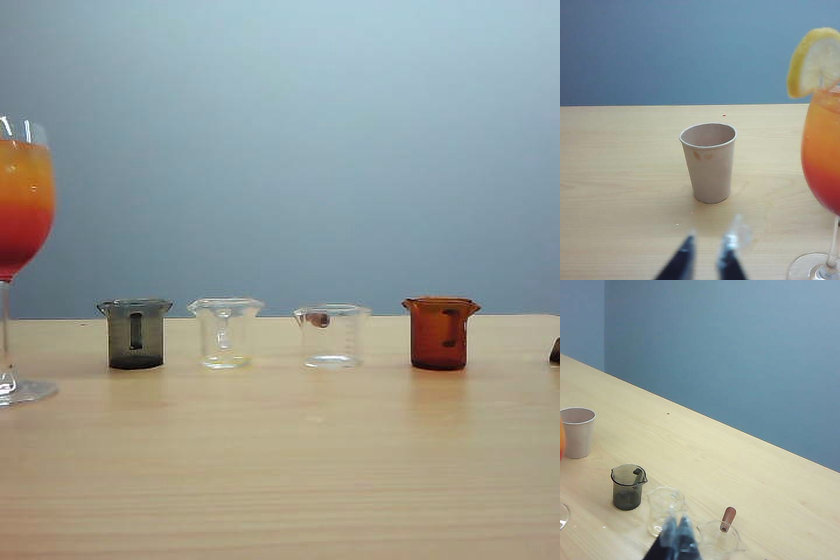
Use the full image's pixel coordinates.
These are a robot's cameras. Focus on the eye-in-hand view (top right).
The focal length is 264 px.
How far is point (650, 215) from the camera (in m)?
0.346
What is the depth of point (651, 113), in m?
0.685
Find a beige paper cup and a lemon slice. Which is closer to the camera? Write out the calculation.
Beige paper cup: at (709, 160), depth: about 32.4 cm
Lemon slice: at (818, 61), depth: about 16.9 cm
Comparison: 16.9 < 32.4
Answer: lemon slice
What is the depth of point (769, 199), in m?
0.371
